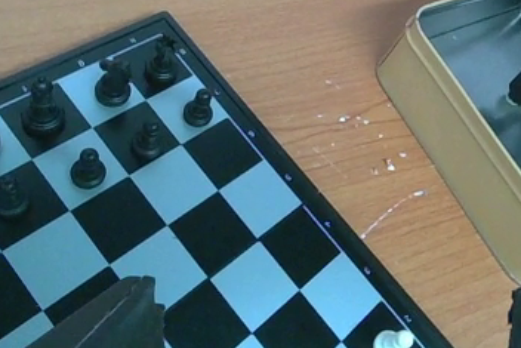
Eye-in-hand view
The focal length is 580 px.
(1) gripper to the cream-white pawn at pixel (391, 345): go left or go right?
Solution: I'm going with right.
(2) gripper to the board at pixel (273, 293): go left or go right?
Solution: I'm going with left.
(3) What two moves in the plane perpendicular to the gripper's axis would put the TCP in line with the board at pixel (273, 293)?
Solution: In the tool frame, pointing the fingers straight at the board at pixel (273, 293) calls for a shift of 3.0 centimetres to the left and 12.8 centimetres down.
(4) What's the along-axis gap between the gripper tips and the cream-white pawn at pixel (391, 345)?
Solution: I'd say 12.9 centimetres.
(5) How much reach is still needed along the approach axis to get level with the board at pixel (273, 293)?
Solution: Something like 14.3 centimetres.
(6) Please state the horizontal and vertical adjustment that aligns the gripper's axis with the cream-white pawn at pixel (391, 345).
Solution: Shift 2.6 centimetres to the right and 14.7 centimetres down.
